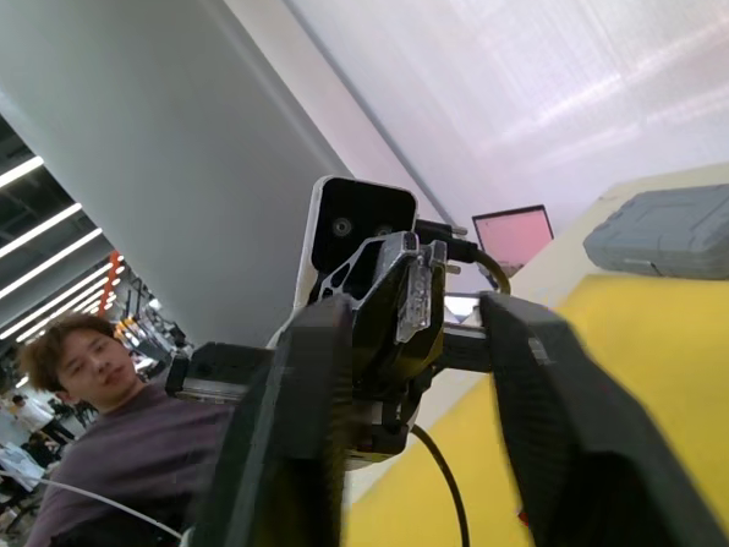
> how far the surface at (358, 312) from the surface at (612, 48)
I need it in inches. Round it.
about 36 inches
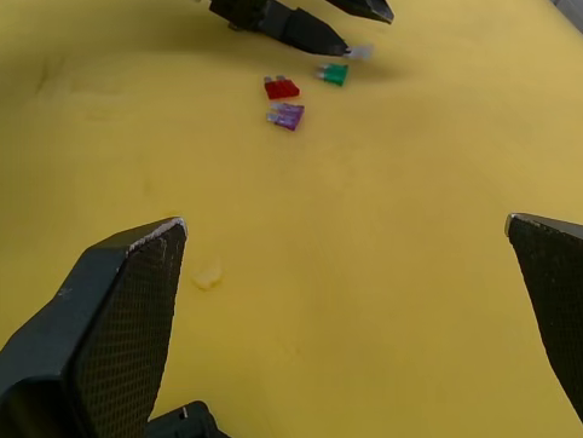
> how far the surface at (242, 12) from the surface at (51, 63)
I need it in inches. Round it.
about 5 inches
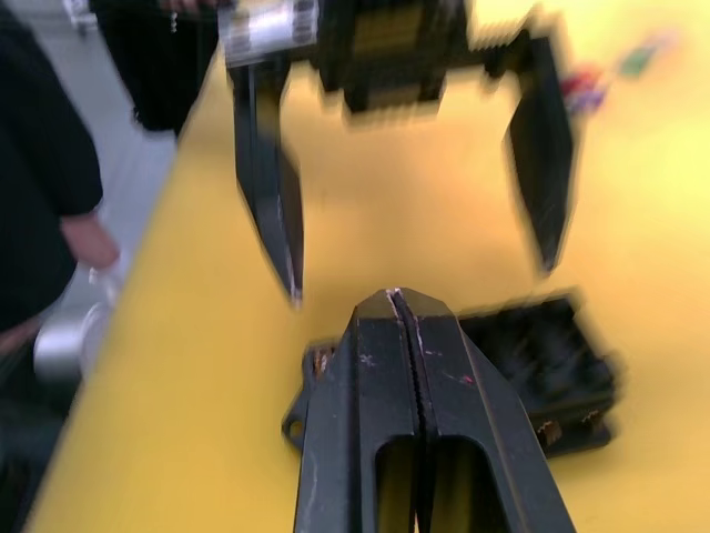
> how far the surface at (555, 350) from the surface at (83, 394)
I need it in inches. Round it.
about 7 inches
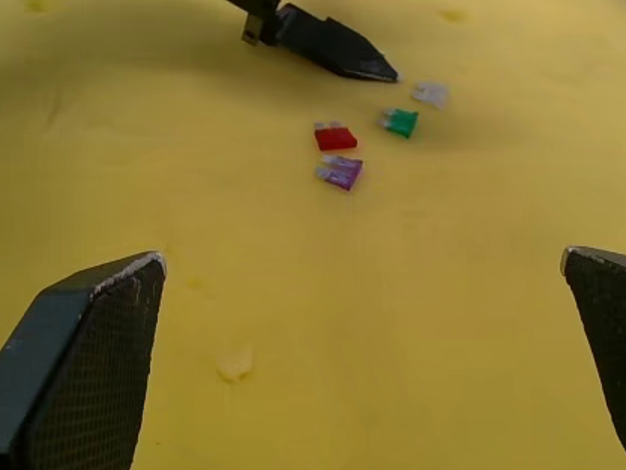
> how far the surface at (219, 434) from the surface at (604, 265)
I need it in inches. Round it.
about 5 inches
